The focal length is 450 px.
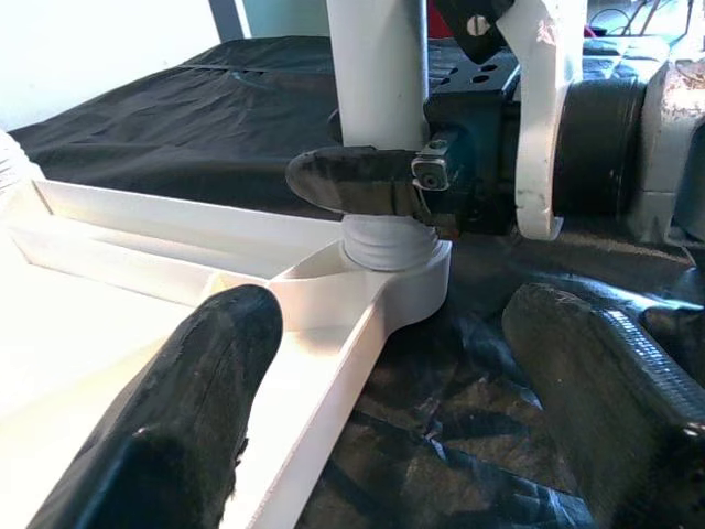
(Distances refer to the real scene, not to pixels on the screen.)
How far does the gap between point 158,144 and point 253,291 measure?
400 millimetres

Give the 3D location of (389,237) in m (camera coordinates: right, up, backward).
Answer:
(0.013, 0.011, -0.189)

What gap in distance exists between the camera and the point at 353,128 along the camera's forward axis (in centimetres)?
17.0

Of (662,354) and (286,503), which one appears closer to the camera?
(662,354)

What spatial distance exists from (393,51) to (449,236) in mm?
67

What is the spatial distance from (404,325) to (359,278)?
32 mm

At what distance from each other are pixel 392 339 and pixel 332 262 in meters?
0.047

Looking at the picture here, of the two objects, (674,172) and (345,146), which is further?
(345,146)

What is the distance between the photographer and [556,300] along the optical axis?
0.278 ft

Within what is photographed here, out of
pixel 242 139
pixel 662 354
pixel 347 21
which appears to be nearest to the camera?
pixel 662 354

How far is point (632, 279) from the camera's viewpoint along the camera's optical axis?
0.220 m

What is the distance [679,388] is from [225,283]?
19.1cm

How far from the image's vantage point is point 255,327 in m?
0.087

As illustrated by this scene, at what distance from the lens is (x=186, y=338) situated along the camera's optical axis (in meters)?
0.070

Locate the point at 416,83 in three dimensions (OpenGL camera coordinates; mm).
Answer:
(21, 64, -158)

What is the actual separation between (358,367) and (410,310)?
44mm

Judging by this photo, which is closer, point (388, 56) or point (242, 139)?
point (388, 56)

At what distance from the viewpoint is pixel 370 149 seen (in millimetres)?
166

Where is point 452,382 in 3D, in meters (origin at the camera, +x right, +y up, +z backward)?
(0.039, -0.049, -0.185)

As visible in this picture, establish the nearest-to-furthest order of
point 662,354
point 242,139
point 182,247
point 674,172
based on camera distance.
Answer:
point 662,354, point 674,172, point 182,247, point 242,139

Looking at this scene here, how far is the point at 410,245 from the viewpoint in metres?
0.191

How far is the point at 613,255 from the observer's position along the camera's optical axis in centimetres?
23.4

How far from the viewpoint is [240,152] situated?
15.39 inches
